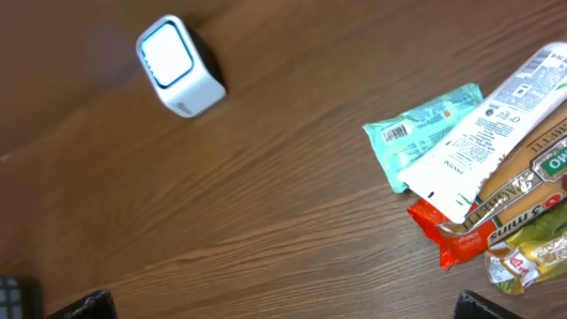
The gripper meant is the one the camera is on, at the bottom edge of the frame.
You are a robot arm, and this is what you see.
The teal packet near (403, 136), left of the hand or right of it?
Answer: Right.
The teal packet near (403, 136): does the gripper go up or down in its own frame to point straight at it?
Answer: Down.
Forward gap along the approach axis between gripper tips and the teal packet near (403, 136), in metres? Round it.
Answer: About 0.29 metres.
